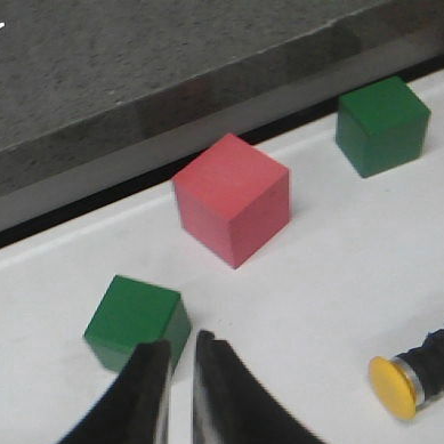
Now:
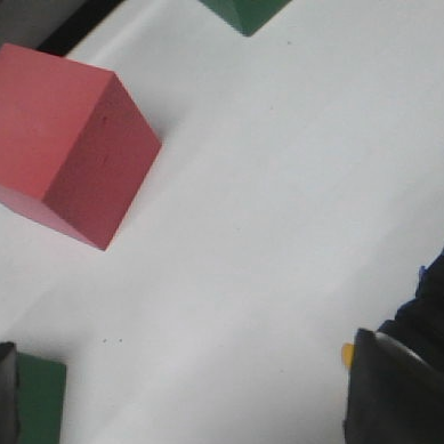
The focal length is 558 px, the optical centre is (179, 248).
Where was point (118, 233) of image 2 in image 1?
[246, 262]
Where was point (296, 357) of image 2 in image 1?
[338, 365]
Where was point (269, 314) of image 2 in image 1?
[329, 336]
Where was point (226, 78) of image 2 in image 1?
[342, 197]
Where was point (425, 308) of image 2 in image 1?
[426, 352]
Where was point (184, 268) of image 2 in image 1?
[283, 295]
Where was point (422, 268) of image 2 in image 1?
[429, 333]
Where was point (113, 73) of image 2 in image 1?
[288, 170]
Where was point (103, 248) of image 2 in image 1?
[235, 268]
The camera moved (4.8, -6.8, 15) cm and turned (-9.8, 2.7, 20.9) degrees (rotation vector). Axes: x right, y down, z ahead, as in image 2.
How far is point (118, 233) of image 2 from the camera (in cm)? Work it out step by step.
Same point in image 1: (246, 262)
Lens distortion: small
Corrected for the turn = (246, 262) rotated by (9.8, -2.7, -20.9) degrees = (204, 148)
Shift in x = 204 − 118 = 86 px
Pixels from centre = 204 − 179 = 25 px
Depth = (focal length × move right − pixels from centre × move ahead) / shift = (558 × 4.8 − 25 × 15) / 86 = (2678.4 − 375) / 86 = 2303.4 / 86 = 26.8 cm
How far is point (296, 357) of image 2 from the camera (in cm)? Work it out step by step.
Same point in image 1: (338, 365)
Lens distortion: small
Corrected for the turn = (338, 365) rotated by (9.8, -2.7, -20.9) degrees = (322, 211)
Shift in y = 211 − 357 = -146 px
Pixels from centre = 211 − 248 = -37 px
Depth = (focal length × move down − pixels from centre × move ahead) / shift = (558 × (-6.8) − (-37) × 15) / (-146) = (-3794.4 − (-555)) / (-146) = -3239.4 / (-146) = 22.2 cm
